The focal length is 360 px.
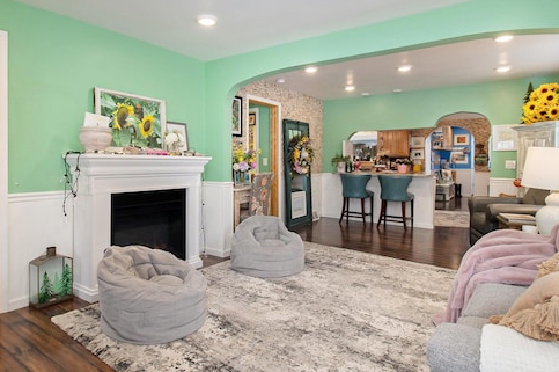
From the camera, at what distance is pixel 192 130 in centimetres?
422

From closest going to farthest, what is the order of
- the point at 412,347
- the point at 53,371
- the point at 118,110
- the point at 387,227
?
the point at 53,371 < the point at 412,347 < the point at 118,110 < the point at 387,227

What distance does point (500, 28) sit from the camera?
2.76m

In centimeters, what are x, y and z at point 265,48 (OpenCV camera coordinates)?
(-16, -151, 385)

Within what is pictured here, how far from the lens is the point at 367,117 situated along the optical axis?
7046mm

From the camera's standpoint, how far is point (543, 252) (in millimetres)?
2166

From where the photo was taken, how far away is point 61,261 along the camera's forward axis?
2.95 m

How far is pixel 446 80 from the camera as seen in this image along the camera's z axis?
5.73 m

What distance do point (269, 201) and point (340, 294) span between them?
265 cm

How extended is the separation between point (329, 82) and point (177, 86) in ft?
8.94

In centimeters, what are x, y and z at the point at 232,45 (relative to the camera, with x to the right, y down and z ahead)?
(-52, -151, 375)

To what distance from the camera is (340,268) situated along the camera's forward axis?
12.9 ft

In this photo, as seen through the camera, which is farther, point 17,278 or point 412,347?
point 17,278

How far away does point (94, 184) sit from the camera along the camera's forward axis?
2921 mm

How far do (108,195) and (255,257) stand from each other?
59.3 inches

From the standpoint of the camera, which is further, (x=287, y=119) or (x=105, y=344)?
(x=287, y=119)

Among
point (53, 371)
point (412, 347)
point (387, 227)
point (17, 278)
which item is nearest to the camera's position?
point (53, 371)

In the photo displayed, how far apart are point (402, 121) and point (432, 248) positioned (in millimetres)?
2716

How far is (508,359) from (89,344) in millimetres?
2268

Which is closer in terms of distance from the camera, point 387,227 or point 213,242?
point 213,242

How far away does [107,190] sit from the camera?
9.87 feet

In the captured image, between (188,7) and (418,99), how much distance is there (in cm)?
494

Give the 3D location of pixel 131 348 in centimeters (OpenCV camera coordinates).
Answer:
(-93, 101, 220)
